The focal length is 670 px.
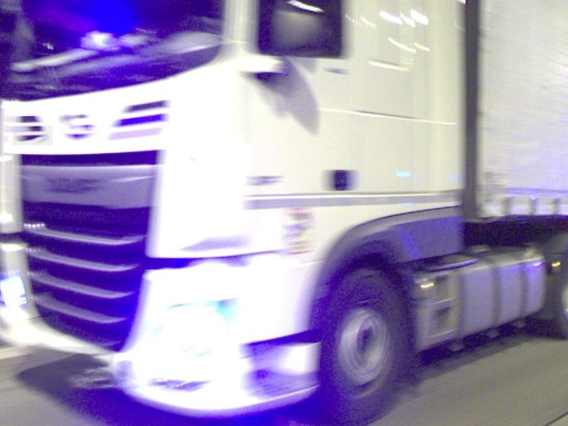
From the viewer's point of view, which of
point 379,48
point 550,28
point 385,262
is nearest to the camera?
point 379,48

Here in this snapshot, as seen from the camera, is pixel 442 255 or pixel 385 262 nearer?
pixel 385 262

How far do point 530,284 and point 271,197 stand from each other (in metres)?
3.61

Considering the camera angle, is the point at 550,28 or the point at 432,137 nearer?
the point at 432,137

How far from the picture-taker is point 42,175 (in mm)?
5122

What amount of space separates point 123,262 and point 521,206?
349 cm

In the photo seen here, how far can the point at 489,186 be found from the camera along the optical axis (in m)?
5.71

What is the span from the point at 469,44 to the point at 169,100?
2.47 m

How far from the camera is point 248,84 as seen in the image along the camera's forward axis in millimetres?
3718

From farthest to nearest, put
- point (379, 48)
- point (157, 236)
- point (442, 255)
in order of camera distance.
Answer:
point (442, 255), point (379, 48), point (157, 236)

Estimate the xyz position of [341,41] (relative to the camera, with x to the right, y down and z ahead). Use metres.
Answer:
(0.35, -1.06, 4.39)

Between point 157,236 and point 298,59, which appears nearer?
point 298,59

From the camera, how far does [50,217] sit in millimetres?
5006

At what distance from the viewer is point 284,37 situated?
3.78 metres

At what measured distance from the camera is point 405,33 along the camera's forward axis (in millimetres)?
4721

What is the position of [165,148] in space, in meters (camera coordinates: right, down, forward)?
(-0.73, -0.38, 4.06)

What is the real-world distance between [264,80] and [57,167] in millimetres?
2048

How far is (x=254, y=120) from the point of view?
3.71 m

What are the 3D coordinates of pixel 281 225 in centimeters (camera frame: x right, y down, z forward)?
(-2, 6, 371)

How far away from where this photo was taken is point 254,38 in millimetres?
3776

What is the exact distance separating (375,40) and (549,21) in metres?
2.81

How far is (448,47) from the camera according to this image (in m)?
5.20

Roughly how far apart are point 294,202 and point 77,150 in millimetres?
1887
